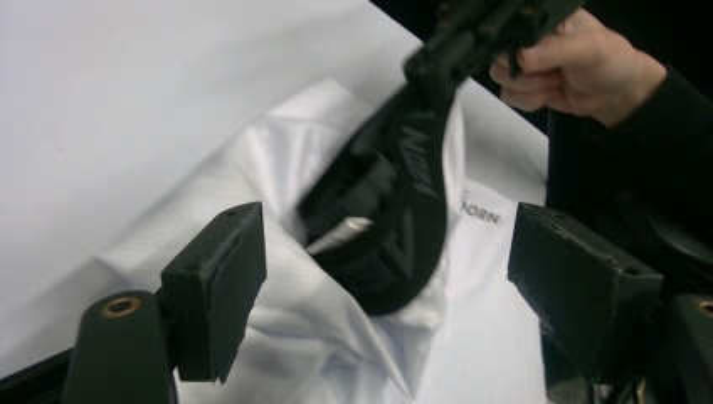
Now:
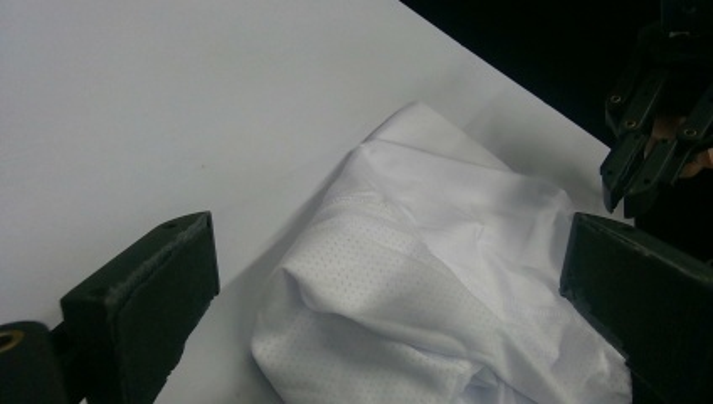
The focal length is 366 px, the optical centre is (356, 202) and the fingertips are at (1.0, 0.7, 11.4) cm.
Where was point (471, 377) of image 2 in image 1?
[329, 358]
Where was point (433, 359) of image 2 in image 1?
[280, 342]
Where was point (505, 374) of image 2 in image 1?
[355, 347]
